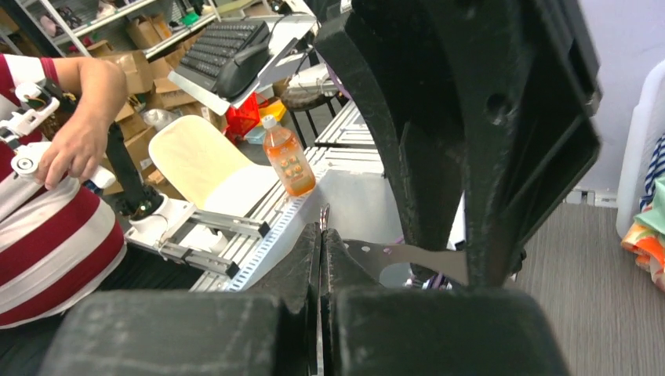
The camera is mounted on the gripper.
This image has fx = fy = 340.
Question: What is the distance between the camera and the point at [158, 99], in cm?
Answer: 287.4 centimeters

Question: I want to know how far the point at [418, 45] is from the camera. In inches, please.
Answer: 5.0 inches

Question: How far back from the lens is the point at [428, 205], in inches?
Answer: 6.0 inches

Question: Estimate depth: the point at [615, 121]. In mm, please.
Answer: 527 millimeters

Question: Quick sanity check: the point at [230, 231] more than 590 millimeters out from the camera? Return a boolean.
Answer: True

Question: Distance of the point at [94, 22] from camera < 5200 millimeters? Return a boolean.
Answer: True

